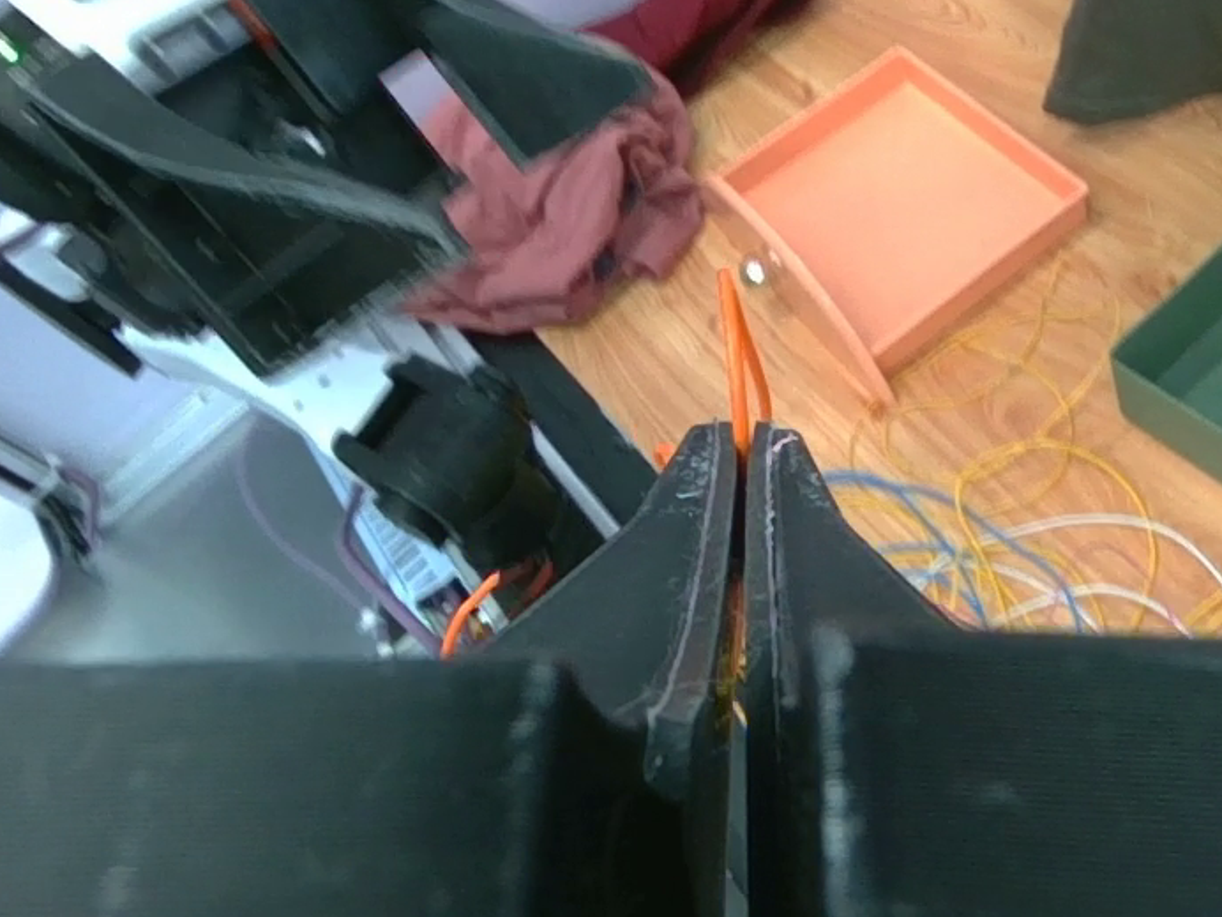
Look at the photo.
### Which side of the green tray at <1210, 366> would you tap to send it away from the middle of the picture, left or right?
left

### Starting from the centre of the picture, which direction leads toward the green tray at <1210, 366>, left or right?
right

